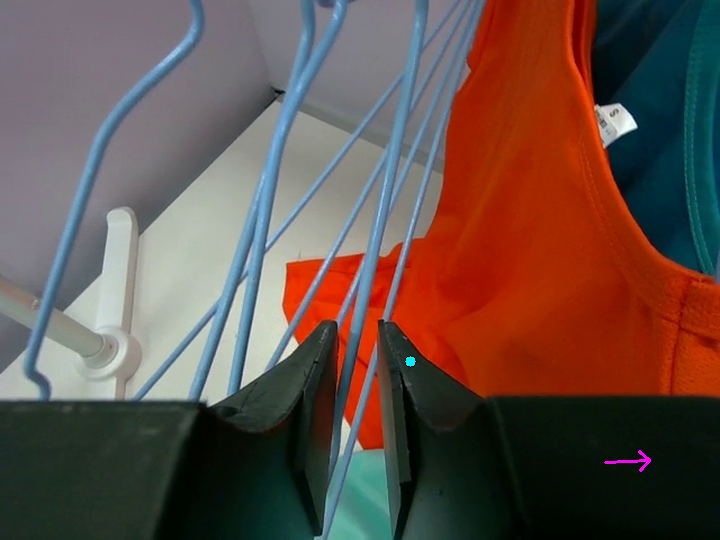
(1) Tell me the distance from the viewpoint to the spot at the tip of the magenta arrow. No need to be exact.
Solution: 3 cm
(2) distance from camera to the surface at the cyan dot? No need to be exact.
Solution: 10 cm
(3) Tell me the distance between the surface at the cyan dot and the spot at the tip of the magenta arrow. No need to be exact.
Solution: 7 cm
